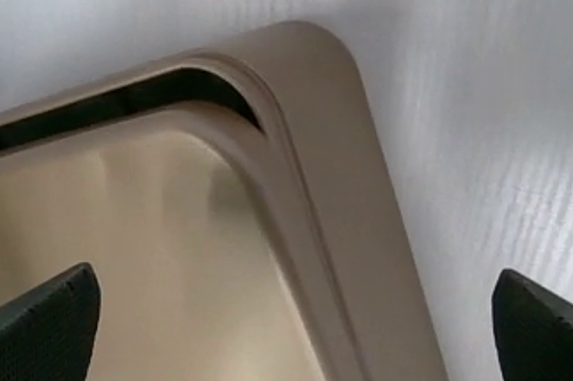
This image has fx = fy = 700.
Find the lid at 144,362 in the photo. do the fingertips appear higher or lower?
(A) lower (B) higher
(B) higher
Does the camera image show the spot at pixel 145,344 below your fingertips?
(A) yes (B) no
(A) yes
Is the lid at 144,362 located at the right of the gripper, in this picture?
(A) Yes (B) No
(B) No
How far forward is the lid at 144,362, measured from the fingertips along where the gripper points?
1.1 centimetres
